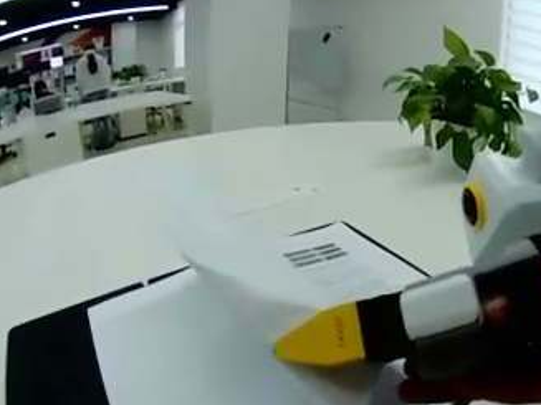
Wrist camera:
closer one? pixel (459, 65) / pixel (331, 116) pixel (459, 65)
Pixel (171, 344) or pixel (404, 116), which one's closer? pixel (171, 344)
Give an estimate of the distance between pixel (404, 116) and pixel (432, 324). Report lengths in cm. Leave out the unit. 91.3
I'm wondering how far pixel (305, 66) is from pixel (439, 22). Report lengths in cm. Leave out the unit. 155.9
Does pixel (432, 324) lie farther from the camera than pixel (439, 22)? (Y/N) N
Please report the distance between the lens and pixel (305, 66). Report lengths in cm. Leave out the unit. 353.2
